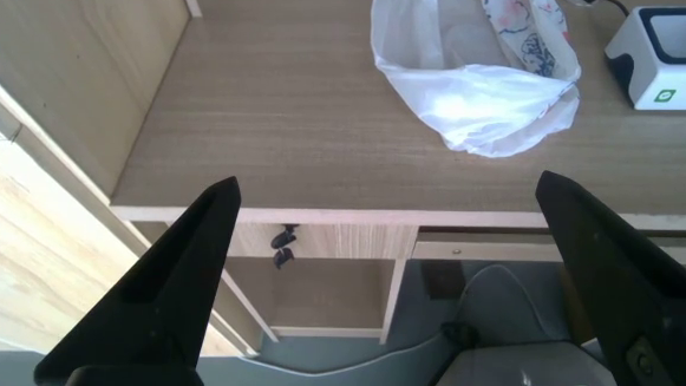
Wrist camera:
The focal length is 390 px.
Query: Does pixel (93, 163) sit beyond the 800 mm mark from the camera?
Result: no
Query: distance camera pixel (118, 327)
Result: From the viewpoint of this photo, pixel (118, 327) is 76 mm away.
Query: Compared to pixel (21, 242), how much farther from the lens is pixel (19, 273)?
Result: The difference in camera distance, pixel (19, 273) minus pixel (21, 242), is 67 mm.
Query: Checking: how far is pixel (259, 138) from my camera right now?
Result: The scene depth at pixel (259, 138) is 433 mm.
Query: Determine whether pixel (135, 46) is located at a distance greater than 200 mm from the camera.
Result: yes
